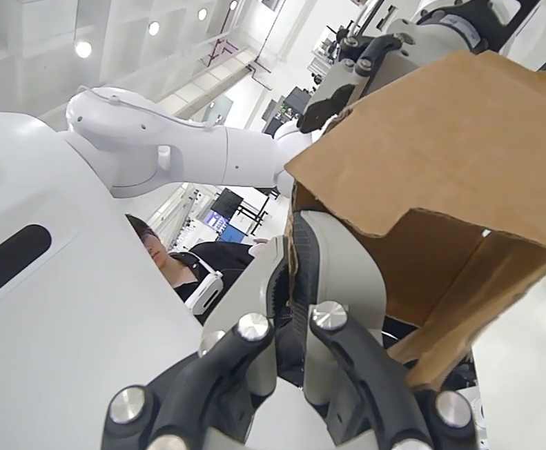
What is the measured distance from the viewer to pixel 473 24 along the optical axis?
21.7 cm

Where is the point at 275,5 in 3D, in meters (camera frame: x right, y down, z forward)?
(-0.011, -4.141, 6.291)

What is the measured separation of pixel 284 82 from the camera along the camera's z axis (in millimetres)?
6333

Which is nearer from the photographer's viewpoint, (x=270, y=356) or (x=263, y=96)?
(x=270, y=356)

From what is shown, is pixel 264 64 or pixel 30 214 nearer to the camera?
pixel 30 214

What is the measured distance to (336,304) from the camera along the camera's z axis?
0.273 ft

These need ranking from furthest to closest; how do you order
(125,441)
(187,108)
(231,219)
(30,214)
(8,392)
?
(187,108) > (231,219) > (30,214) > (8,392) > (125,441)

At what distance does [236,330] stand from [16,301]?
243 mm

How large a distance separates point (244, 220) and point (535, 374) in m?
5.032

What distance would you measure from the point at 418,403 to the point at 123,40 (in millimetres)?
6058

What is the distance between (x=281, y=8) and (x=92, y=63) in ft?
11.708

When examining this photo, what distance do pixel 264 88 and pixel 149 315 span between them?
6.590 metres

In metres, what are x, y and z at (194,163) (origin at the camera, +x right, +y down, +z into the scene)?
(-0.117, -0.085, 0.480)

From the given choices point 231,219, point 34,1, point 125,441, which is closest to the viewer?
point 125,441

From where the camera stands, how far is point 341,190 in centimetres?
10.3

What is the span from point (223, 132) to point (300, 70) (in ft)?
21.178

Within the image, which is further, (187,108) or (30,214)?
(187,108)

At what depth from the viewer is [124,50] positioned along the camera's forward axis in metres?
5.118

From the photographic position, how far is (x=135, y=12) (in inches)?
191.85

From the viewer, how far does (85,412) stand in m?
0.262

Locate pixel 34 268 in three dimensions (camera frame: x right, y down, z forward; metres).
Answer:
(-0.184, 0.034, 0.258)

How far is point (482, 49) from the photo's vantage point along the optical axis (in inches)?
8.32

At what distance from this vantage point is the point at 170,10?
212.71 inches
